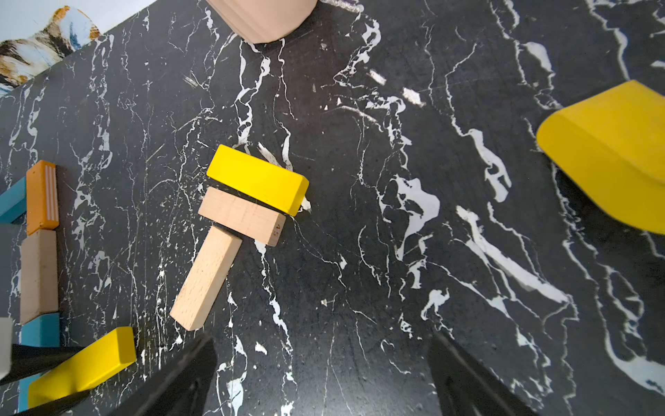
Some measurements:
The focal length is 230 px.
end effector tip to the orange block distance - 0.37 metres
